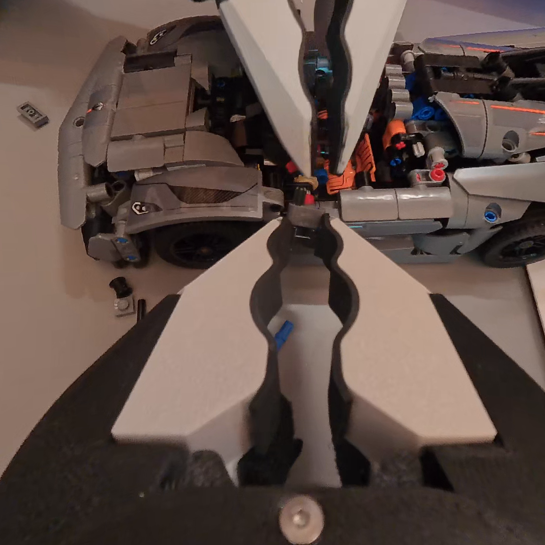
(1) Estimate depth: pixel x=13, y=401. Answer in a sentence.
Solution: Pixel x=13, y=401 has a depth from the camera of 168 mm.
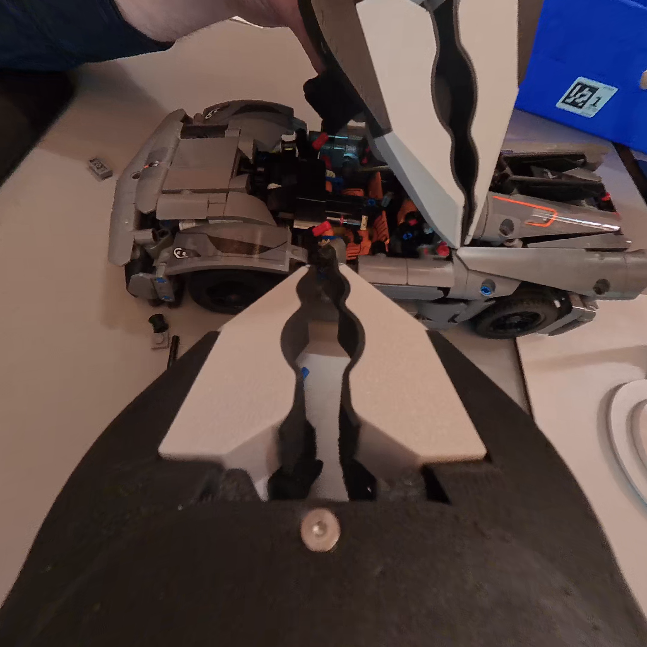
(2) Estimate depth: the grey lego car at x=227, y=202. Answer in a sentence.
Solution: The grey lego car at x=227, y=202 has a depth from the camera of 153 mm.
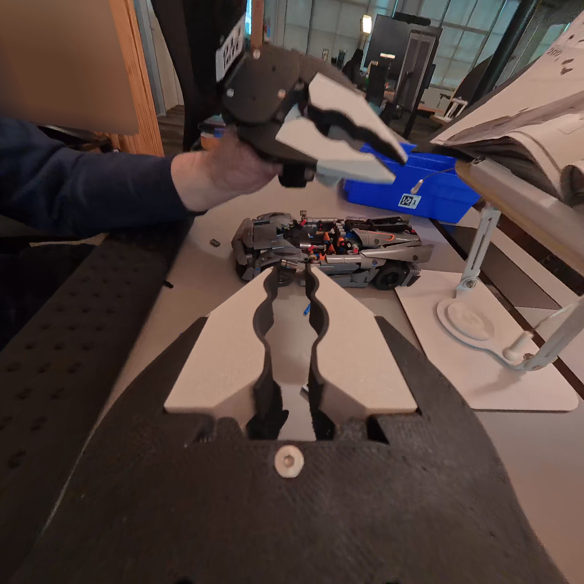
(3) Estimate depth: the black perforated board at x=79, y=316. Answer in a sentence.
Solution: The black perforated board at x=79, y=316 has a depth from the camera of 244 mm.
